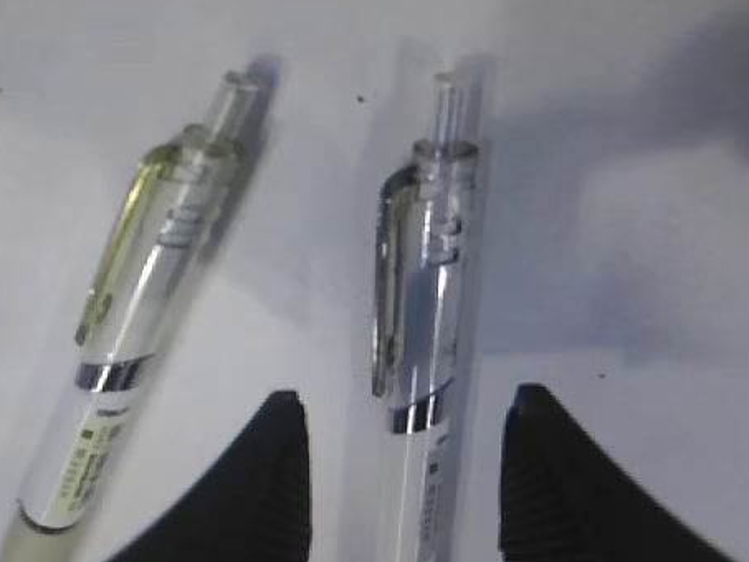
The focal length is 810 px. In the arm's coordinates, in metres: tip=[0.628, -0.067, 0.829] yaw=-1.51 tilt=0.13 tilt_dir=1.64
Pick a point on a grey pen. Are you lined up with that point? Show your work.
Grey pen: at (424, 422)
Going straight down, the gripper lands at: (410, 341)
Gap right in the picture ≈ 0.002 m
Gap up in the picture ≈ -0.015 m
Picture right, in the arm's axes = (cos(yaw), sin(yaw)) = (cos(-1.51), sin(-1.51)) = (0.061, -0.998)
Picture up, in the arm's axes = (-sin(yaw), cos(yaw)) = (0.998, 0.061)
Move = gap right × picture right + gap up × picture up = 0.002 × (0.061, -0.998) + (-0.015) × (0.998, 0.061) = (-0.015, -0.003) m
Target = tip + move = (0.628, -0.067) + (-0.015, -0.003) = (0.613, -0.070) m
Length of the move = √((-0.015)² + (-0.003)²) = 0.015 m
Lined up (within 0.02 m)? 0.015 < 0.02, so yes
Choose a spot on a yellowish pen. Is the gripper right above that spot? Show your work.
Yellowish pen: at (124, 354)
Going straight down, the gripper lands at: (410, 341)
Gap right in the picture ≈ -0.051 m
Gap up in the picture ≈ -0.005 m
Picture right, in the arm's axes = (cos(yaw), sin(yaw)) = (cos(-1.51), sin(-1.51)) = (0.061, -0.998)
Picture up, in the arm's axes = (-sin(yaw), cos(yaw)) = (0.998, 0.061)
Move = gap right × picture right + gap up × picture up = -0.051 × (0.061, -0.998) + (-0.005) × (0.998, 0.061) = (-0.008, 0.051) m
Target = tip + move = (0.628, -0.067) + (-0.008, 0.051) = (0.620, -0.016) m
Length of the move = √((-0.008)² + 0.051²) = 0.052 m
Lined up (within 0.02 m)? 0.052 ≥ 0.02, so no
